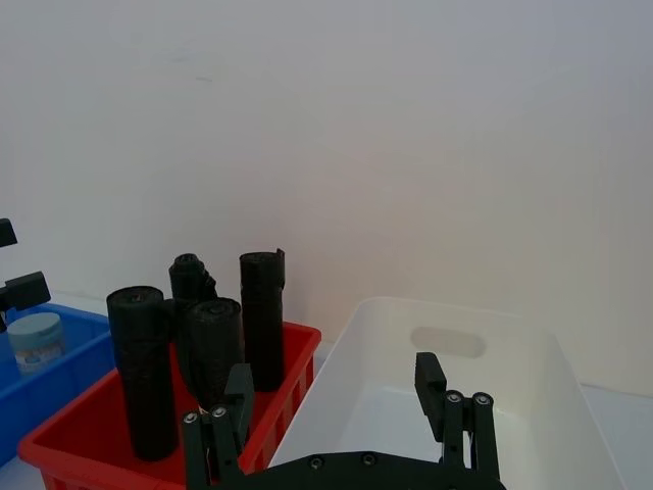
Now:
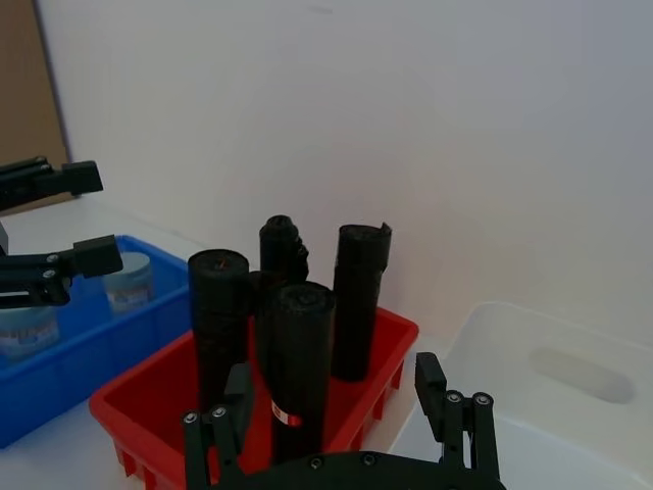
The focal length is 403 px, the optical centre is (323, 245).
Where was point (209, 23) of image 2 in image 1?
[97, 94]
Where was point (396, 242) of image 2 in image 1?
[289, 266]
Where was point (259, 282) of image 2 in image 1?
[174, 308]
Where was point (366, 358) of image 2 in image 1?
[280, 367]
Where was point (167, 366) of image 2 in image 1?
[94, 405]
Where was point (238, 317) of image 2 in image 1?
[158, 342]
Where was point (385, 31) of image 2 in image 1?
[256, 93]
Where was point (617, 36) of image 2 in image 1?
[420, 90]
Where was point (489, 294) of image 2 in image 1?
[374, 296]
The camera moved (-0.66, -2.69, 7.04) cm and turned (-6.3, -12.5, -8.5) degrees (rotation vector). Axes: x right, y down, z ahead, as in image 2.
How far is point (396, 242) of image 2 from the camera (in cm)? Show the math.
Same point in image 1: (289, 266)
Lens distortion: small
With the camera's turn undone = (289, 266) rotated by (6.3, 12.5, 8.5) degrees = (378, 223)
Parallax in y = 223 − 242 = -19 px
Pixels from centre = 223 − 245 = -22 px
Depth = (focal length × move down − pixels from centre × move ahead) / parallax = (403 × (-2.69) − (-22) × 7.04) / (-19) = (-1084.07 − (-154.88)) / (-19) = -929.19 / (-19) = 48.9 cm
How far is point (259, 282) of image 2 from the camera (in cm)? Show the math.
Same point in image 1: (174, 308)
Lens distortion: small
With the camera's turn undone = (174, 308) rotated by (6.3, 12.5, 8.5) degrees = (265, 246)
Parallax in y = 246 − 282 = -36 px
Pixels from centre = 246 − 245 = 1 px
Depth = (focal length × move down − pixels from centre × move ahead) / parallax = (403 × (-2.69) − 1 × 7.04) / (-36) = (-1084.07 − 7.04) / (-36) = -1091.11 / (-36) = 30.3 cm
